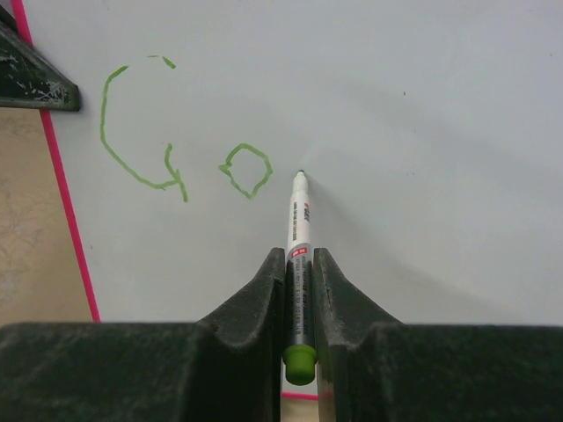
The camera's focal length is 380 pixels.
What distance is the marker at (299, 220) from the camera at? About 17.4 centimeters
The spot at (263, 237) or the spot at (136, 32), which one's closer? The spot at (136, 32)
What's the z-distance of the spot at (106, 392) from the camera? About 3.1 centimeters
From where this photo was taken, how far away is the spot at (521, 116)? About 19.2 centimeters
